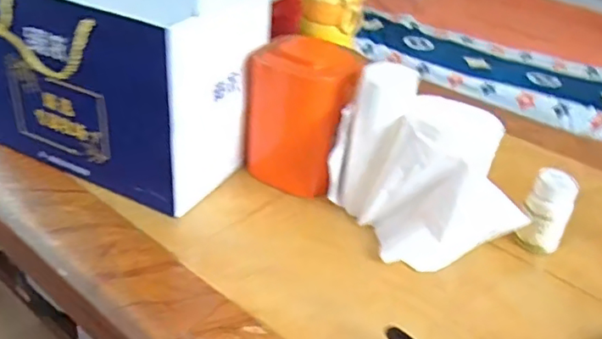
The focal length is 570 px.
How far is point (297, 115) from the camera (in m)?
0.587
